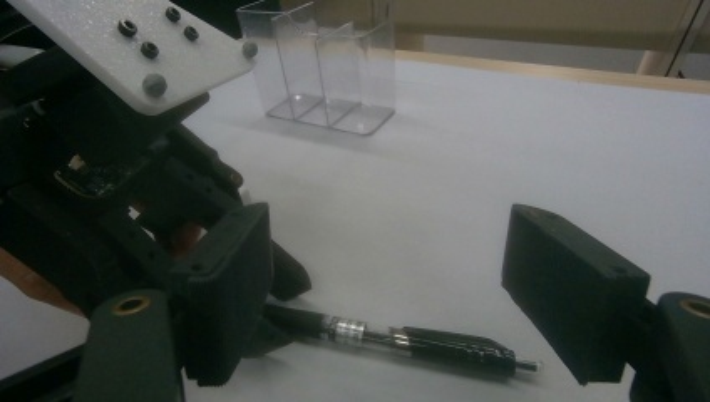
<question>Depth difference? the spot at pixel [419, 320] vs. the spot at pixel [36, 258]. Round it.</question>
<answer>~7 centimetres</answer>
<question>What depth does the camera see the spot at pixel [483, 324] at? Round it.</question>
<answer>~18 centimetres</answer>
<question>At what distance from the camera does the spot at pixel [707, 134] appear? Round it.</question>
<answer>~28 centimetres</answer>
